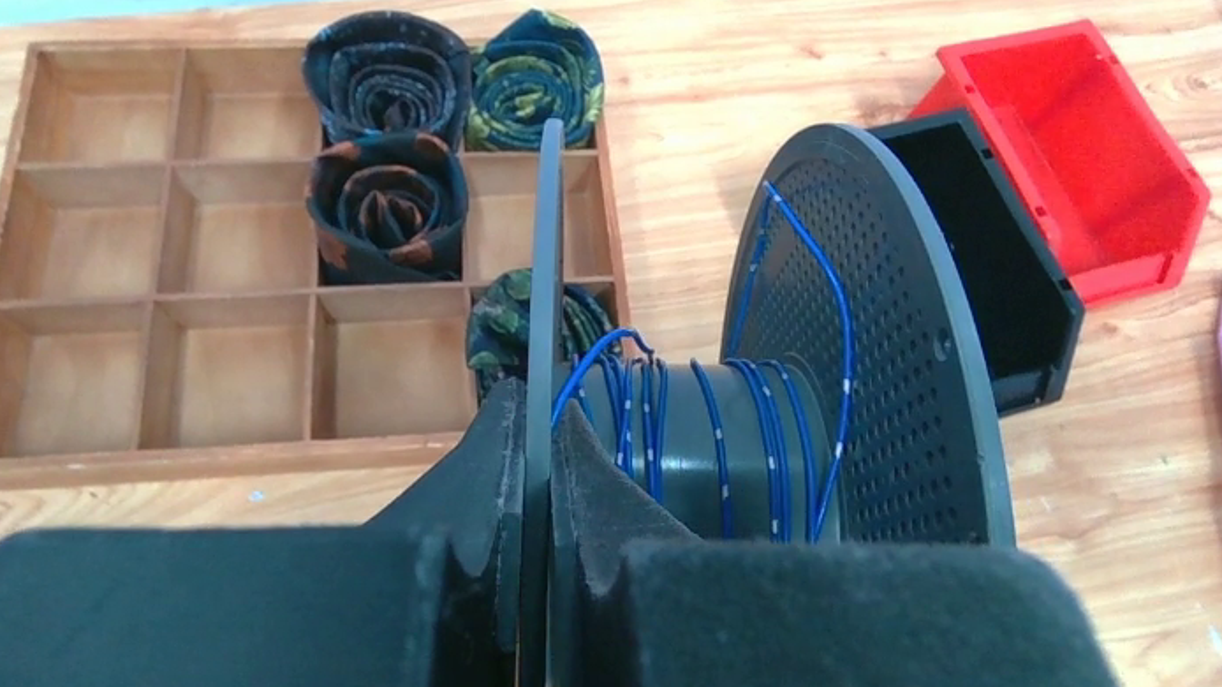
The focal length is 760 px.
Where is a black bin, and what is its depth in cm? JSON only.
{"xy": [999, 256], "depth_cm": 45.4}
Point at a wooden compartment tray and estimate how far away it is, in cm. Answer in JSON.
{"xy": [154, 272], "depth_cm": 41.0}
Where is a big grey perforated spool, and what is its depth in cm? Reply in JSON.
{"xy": [876, 344], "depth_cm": 14.0}
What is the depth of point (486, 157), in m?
0.455
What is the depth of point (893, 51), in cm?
57.8
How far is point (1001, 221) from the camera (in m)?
0.446
